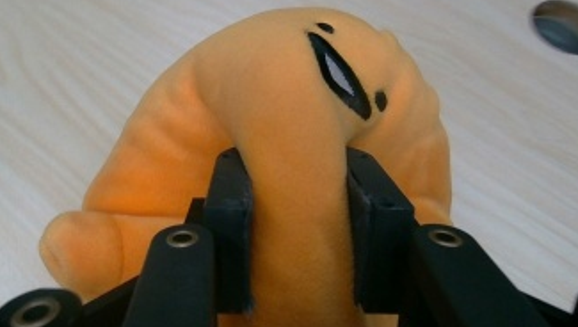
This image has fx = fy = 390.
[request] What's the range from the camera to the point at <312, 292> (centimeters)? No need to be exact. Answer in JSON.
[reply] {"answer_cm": 8}
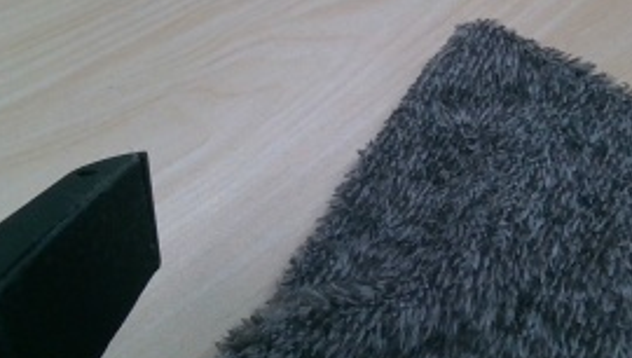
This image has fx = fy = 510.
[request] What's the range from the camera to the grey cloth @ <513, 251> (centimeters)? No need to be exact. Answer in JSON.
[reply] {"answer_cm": 14}
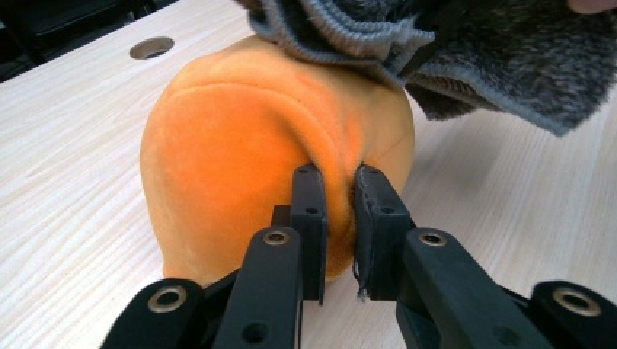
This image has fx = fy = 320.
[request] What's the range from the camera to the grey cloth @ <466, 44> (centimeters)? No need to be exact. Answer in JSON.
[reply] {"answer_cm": 12}
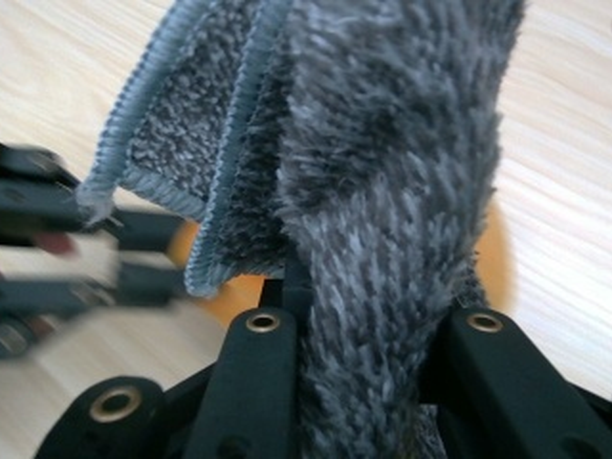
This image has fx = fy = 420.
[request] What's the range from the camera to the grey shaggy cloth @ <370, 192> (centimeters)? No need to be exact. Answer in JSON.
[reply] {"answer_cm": 7}
